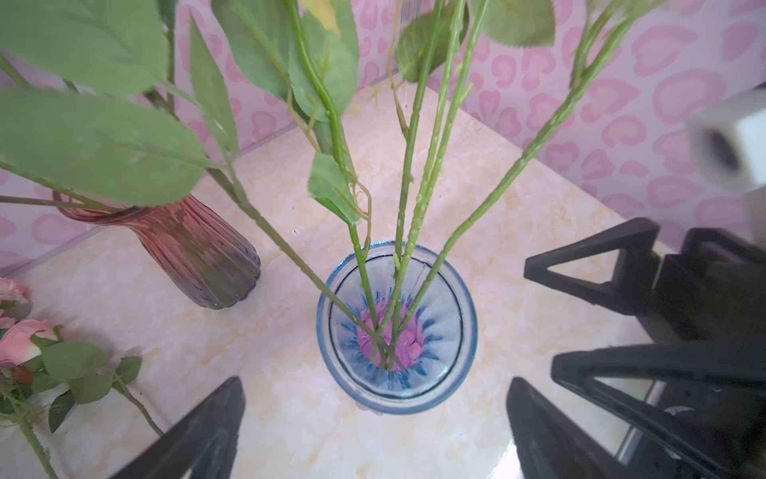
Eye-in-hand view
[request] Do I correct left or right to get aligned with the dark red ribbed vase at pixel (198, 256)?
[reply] left
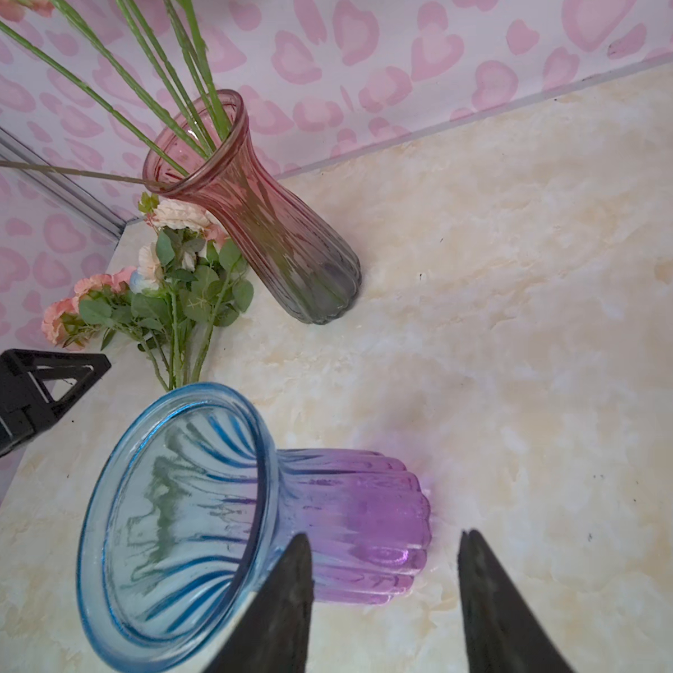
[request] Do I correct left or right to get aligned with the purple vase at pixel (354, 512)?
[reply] left
